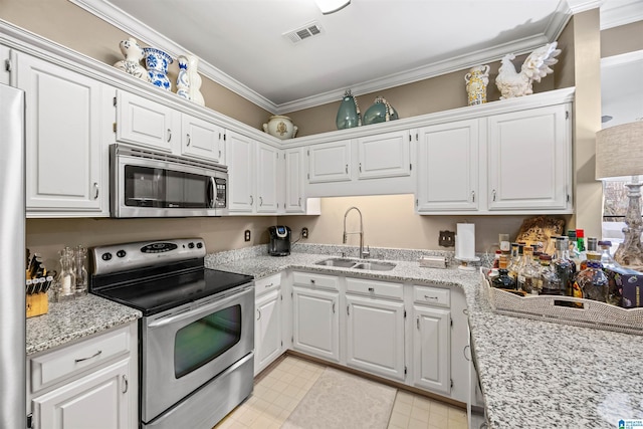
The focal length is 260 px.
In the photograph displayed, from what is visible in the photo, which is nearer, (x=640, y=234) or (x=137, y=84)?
(x=640, y=234)

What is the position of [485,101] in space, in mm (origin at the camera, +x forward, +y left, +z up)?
(2145, -1349, 924)

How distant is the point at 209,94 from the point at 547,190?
2.87 meters

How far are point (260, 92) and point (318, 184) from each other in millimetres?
1258

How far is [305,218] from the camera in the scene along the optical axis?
10.2 ft

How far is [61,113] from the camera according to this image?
1322mm

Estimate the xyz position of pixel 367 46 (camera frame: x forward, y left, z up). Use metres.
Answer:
(2.15, -0.38, 1.38)

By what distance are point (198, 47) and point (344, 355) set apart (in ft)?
9.26

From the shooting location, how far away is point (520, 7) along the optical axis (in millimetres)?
1751

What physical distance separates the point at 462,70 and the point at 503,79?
45 centimetres

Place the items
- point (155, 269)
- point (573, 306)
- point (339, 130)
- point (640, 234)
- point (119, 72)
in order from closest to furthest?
point (573, 306)
point (640, 234)
point (119, 72)
point (155, 269)
point (339, 130)

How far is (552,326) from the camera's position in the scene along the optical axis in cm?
104

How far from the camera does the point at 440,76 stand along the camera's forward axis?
246 centimetres

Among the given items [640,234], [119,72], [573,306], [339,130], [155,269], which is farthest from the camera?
[339,130]

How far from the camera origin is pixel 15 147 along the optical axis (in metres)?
0.73

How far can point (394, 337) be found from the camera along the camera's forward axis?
2.00m

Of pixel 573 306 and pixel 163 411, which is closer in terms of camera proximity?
pixel 573 306

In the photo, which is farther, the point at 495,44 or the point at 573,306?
the point at 495,44

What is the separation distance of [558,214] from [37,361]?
3031 mm

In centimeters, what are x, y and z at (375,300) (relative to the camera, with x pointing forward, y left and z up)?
(206, -42, -68)

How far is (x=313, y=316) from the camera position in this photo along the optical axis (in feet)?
7.61

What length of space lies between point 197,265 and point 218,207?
1.83 ft

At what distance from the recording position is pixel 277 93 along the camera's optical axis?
2.95m
